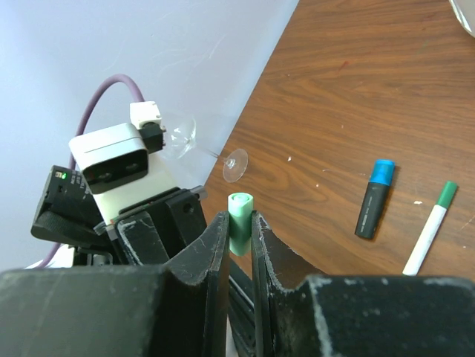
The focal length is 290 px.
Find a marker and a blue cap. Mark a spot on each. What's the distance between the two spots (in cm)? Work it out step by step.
Marker: at (378, 187), depth ≈ 37.3 cm
Blue cap: at (383, 170), depth ≈ 37.6 cm
Difference in the image plane ≈ 2.3 cm
Depth difference = 37.6 - 37.3 = 0.3 cm
Straight-line distance = √(difference in the image plane² + depth difference²) = √(2.3² + 0.3²) = 2.3 cm
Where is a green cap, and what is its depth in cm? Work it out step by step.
Pixel: (449, 190)
Edge pixels: (442, 206), (452, 182)
Size in the image = √((452 - 442)² + (206 - 182)²) = 26 px
Actual size ≈ 2.9 cm
Distance = focal length · actual size / size in the image = 290 · 2.9 / 26 = 32.3 cm
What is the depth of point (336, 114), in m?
0.49
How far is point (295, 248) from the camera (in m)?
0.46
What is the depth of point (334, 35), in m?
0.56
